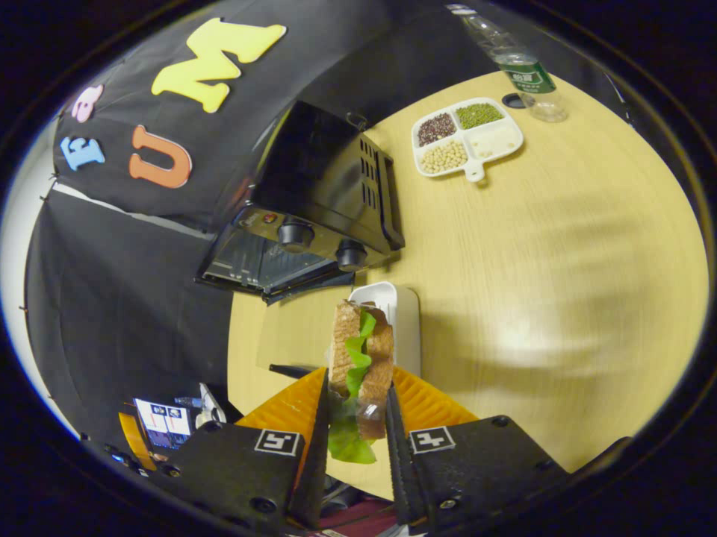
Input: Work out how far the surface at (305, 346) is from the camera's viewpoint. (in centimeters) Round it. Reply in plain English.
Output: In camera coordinates, the surface at (305, 346) has a depth of 37 cm.
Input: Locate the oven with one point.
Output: (321, 194)
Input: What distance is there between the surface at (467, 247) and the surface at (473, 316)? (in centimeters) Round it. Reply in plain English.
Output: Taking depth into account, the surface at (467, 247) and the surface at (473, 316) are 7 cm apart.
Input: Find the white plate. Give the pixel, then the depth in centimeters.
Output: (396, 313), 21 cm
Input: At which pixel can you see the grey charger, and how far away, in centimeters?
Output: I don't see the grey charger anywhere in the frame.
